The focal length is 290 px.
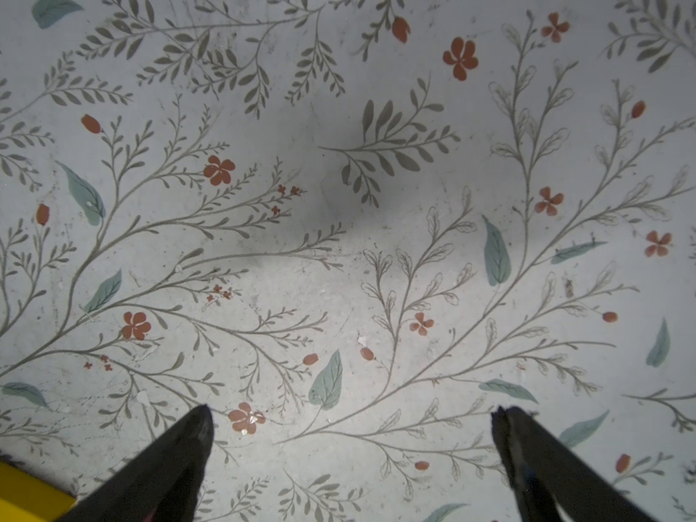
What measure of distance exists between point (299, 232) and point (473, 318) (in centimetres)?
10.1

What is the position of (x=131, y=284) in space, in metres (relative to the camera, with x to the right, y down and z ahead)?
(-0.112, 0.011, 0.158)

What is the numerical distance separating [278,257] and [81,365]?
121 millimetres

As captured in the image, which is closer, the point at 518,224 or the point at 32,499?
the point at 518,224

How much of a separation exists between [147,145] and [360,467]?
19.6 centimetres

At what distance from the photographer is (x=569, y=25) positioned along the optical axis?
0.132 m

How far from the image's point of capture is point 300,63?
0.139m

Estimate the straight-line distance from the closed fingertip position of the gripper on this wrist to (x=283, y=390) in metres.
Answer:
0.081

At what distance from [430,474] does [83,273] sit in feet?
0.703

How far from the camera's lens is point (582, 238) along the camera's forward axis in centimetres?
14.6

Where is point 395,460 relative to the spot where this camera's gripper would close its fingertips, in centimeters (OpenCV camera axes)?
(2.2, 5.7, 7.3)

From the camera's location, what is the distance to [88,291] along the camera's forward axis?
159mm

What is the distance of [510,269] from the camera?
15.0cm

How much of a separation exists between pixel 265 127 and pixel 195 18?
0.054 meters

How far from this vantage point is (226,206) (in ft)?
0.493

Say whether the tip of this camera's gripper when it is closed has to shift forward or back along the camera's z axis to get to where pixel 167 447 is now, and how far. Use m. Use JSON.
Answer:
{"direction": "back", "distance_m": 0.017}

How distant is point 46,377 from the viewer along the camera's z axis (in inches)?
6.58

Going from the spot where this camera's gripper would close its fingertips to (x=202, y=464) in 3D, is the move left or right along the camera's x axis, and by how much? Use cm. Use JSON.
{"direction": "left", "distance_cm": 5.0}

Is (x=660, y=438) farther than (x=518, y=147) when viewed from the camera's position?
Yes

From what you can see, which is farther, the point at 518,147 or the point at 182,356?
the point at 182,356

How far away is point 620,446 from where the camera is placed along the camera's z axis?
163mm

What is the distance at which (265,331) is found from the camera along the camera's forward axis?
0.159 m

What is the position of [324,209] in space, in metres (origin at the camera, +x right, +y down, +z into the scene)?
(-0.012, -0.024, 0.149)

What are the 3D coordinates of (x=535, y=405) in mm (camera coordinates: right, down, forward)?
(106, 76, 161)

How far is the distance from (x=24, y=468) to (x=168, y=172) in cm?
17.9
